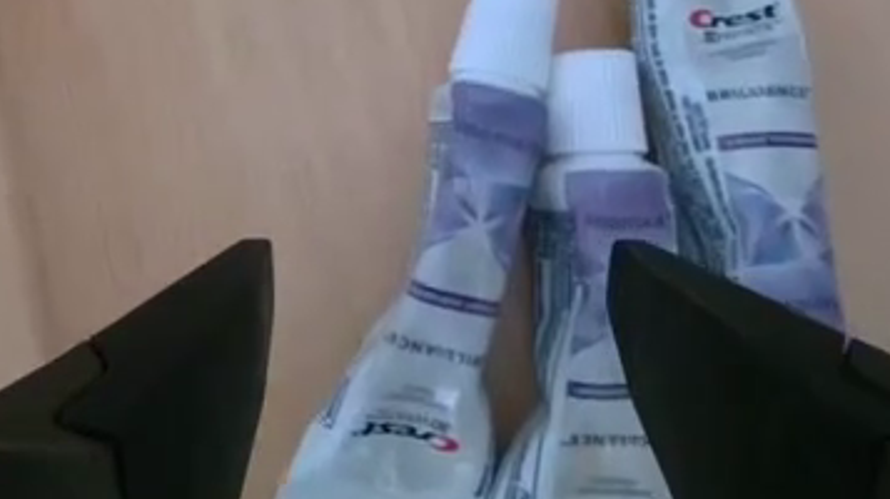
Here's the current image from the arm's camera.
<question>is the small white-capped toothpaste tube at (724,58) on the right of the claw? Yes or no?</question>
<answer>yes</answer>
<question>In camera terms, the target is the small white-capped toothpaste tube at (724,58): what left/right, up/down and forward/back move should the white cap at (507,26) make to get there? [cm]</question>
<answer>right: 4 / down: 1 / forward: 0</answer>
